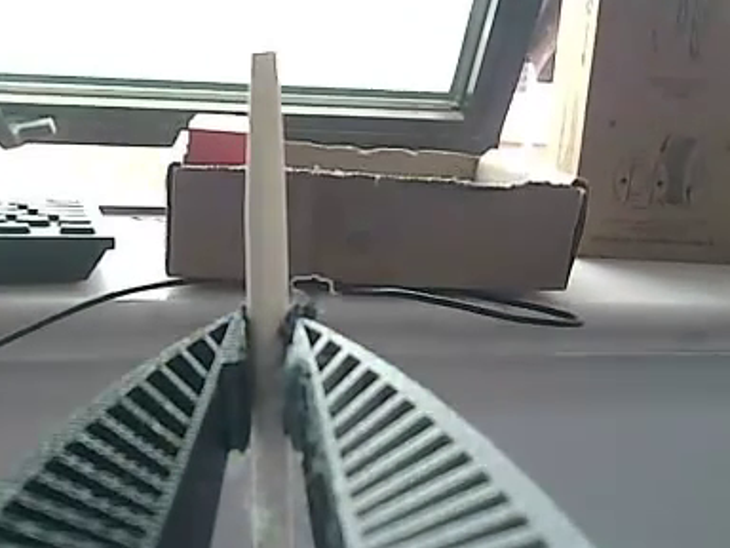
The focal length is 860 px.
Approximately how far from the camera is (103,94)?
2.287 ft

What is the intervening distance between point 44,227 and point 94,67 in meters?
0.363

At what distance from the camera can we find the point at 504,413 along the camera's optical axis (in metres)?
0.443

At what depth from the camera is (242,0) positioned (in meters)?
0.686

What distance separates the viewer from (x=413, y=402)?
11.3cm

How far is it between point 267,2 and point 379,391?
0.627 metres

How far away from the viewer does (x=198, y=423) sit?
0.111 m

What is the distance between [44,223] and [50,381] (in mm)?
71

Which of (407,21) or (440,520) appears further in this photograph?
(407,21)

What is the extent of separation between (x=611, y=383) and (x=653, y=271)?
0.240 ft

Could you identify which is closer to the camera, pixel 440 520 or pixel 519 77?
pixel 440 520

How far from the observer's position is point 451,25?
2.354 ft

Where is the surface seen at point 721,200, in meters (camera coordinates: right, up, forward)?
(0.196, 0.041, 0.496)

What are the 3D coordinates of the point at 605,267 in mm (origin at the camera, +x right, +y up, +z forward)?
(129, 4, 481)

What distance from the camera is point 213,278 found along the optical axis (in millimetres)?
374

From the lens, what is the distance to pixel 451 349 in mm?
405

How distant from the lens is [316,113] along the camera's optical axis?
27.93 inches

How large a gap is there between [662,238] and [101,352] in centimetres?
31.2

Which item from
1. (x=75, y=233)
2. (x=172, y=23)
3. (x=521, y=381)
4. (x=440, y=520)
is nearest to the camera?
(x=440, y=520)

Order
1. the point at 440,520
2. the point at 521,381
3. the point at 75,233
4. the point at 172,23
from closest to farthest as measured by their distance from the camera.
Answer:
1. the point at 440,520
2. the point at 75,233
3. the point at 521,381
4. the point at 172,23

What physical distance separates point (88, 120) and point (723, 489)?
0.521 metres

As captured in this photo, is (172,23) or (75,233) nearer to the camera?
(75,233)

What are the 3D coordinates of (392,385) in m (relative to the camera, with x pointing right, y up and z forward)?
(0.004, -0.015, 0.117)
